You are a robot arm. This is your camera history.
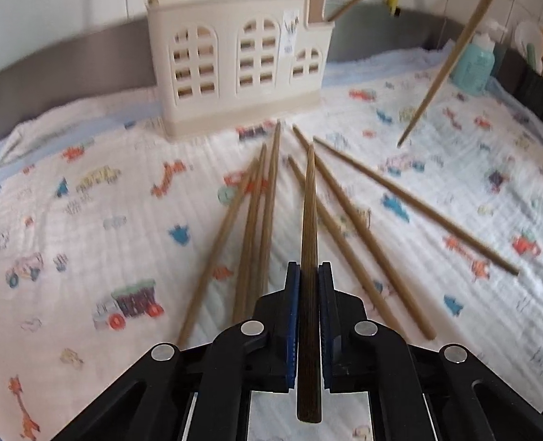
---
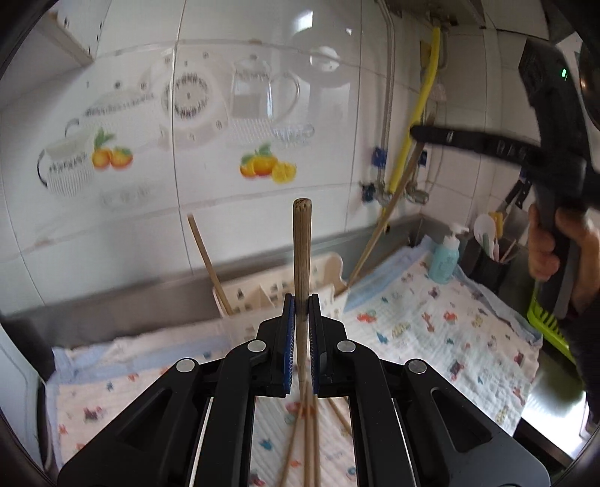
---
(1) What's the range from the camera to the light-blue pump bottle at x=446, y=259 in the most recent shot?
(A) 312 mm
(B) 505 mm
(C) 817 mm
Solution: (B) 505 mm
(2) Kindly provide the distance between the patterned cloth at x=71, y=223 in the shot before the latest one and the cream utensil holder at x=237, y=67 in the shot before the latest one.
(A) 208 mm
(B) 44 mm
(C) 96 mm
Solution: (A) 208 mm
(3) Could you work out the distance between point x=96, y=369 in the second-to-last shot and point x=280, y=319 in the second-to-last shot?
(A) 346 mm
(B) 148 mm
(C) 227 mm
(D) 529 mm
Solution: (B) 148 mm
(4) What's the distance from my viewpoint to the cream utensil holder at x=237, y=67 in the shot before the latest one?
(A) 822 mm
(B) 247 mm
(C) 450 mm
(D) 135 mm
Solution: (B) 247 mm
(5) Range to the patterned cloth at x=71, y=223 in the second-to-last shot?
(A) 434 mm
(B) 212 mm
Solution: (B) 212 mm
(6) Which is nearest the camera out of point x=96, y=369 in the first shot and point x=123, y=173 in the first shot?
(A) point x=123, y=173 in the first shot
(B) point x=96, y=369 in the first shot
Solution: (B) point x=96, y=369 in the first shot
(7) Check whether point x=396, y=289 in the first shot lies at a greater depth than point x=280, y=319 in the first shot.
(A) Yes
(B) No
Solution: (A) Yes
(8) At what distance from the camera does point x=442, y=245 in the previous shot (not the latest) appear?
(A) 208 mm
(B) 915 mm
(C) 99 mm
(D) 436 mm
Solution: (A) 208 mm
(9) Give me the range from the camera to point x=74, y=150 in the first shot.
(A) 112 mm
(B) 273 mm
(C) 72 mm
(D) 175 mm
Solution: (B) 273 mm
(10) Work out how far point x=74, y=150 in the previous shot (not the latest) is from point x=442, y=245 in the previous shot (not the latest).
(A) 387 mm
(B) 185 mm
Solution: (A) 387 mm
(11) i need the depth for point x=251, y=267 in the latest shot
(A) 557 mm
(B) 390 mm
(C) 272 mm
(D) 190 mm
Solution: (B) 390 mm
